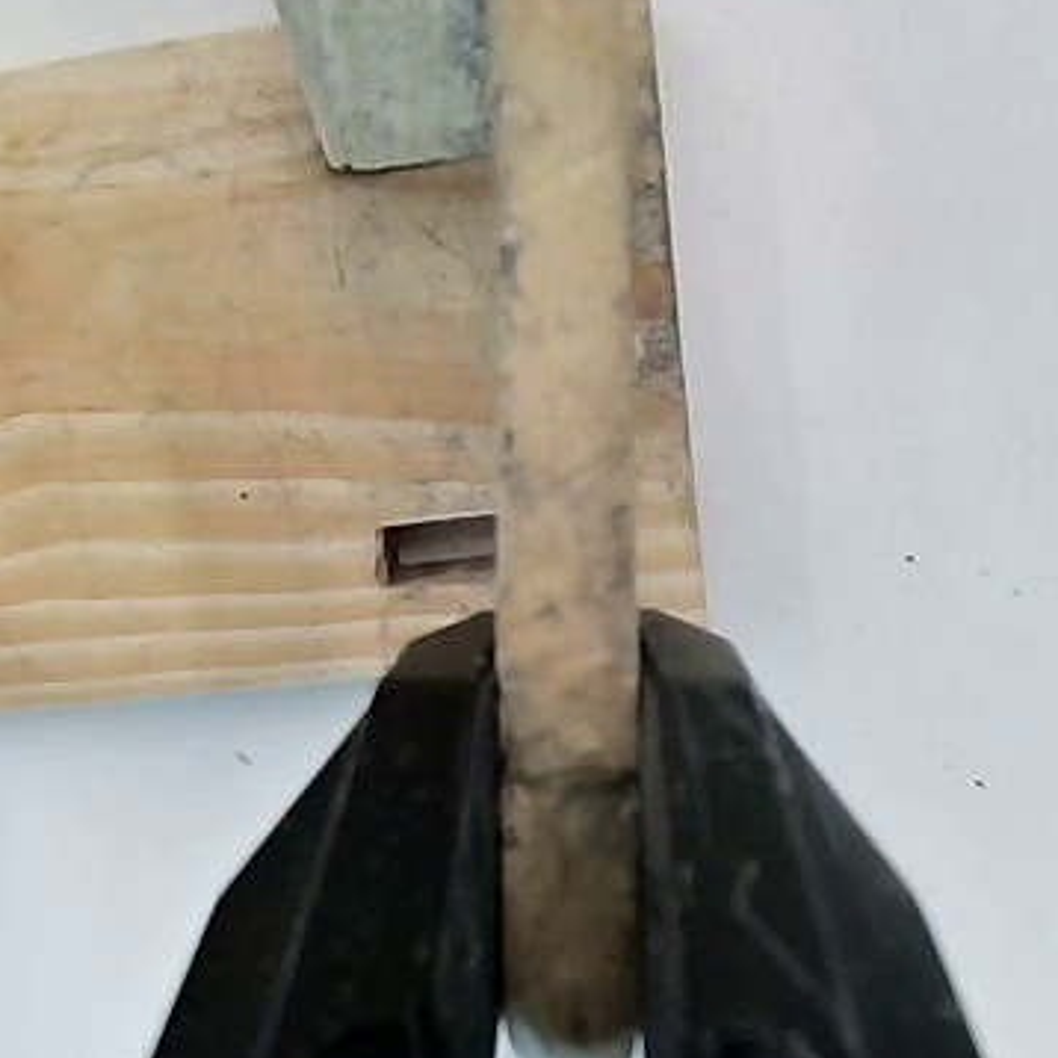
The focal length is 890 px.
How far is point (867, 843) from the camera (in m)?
0.062
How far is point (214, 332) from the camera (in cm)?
17.0
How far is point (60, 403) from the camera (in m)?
0.172
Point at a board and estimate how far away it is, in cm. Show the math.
Pixel: (146, 362)
Edges: (47, 67), (104, 700)
Size in pixels = sqrt((104 - 47)**2 + (700 - 67)**2) = 636 px
Actual size ~ 12.4 cm
Depth = focal length * actual size / size in pixels = 890 * 12.4 / 636 = 17.4 cm
